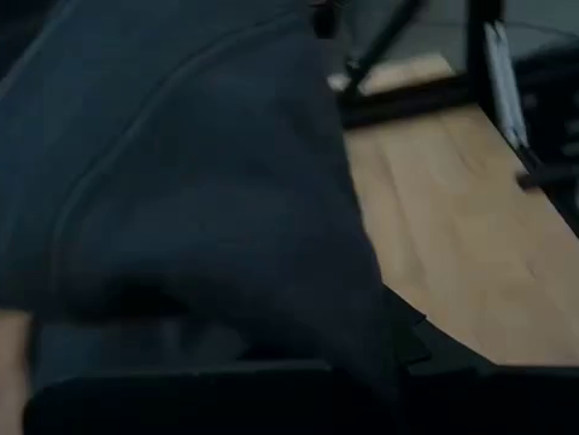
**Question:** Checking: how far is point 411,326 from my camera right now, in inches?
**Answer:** It's roughly 2.8 in from the lens.

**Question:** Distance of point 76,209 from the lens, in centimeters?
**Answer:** It's about 7.2 cm away.

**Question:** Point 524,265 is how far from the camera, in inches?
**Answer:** 13.8 in or so.

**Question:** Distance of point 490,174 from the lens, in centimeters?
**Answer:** About 44.6 cm from the camera.

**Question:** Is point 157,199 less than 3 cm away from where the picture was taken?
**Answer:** no

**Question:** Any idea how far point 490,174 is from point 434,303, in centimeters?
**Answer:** It's about 19.3 cm.

